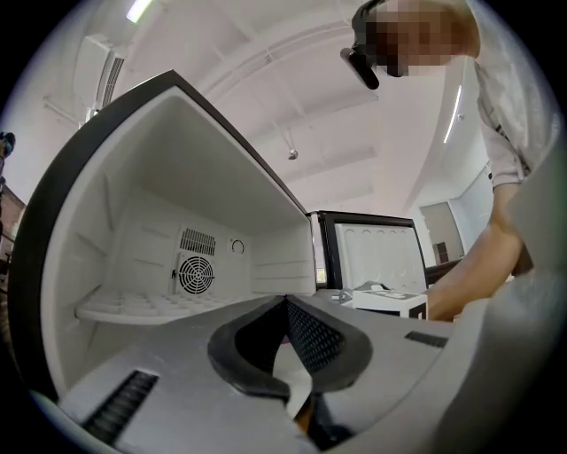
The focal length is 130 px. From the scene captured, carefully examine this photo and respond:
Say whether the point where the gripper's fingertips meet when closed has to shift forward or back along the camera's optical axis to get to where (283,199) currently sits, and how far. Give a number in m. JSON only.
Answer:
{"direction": "forward", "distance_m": 0.151}

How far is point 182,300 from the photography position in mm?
165

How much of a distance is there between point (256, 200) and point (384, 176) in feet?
10.30

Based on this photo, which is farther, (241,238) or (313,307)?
(241,238)

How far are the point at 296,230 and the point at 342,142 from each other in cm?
244.0

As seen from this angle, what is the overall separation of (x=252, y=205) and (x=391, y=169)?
3062mm

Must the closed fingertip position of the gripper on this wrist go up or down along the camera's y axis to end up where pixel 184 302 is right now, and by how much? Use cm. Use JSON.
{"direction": "down", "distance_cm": 5.4}

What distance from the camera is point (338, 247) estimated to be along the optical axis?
325 millimetres

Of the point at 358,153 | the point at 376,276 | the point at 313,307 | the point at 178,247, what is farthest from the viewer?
the point at 358,153

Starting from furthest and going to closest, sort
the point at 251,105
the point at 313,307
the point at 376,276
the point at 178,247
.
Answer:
the point at 251,105
the point at 376,276
the point at 178,247
the point at 313,307

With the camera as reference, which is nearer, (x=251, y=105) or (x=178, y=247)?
(x=178, y=247)

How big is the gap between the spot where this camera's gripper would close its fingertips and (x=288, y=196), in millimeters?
194

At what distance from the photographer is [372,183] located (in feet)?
8.76

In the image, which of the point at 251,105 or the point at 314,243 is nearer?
the point at 314,243

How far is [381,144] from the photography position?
6.233 feet

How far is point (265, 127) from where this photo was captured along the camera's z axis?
6.108 ft

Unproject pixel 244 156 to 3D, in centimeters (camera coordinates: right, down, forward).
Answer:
(-5.2, -9.4, 16.4)

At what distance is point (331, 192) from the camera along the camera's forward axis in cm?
311.6

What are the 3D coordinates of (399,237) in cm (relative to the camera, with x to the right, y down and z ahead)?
(38.7, 3.5, 36.6)

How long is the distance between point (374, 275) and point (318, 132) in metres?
2.36

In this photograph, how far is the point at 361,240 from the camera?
13.63 inches

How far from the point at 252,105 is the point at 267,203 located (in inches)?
86.33

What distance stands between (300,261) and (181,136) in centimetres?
33.6

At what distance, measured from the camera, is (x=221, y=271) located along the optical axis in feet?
1.03

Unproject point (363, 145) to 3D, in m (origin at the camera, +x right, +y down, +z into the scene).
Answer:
(1.459, -1.474, 2.007)

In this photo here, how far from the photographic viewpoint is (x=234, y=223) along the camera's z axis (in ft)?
1.13

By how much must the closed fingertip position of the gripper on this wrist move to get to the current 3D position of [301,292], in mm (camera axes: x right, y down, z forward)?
(36, 106, 196)
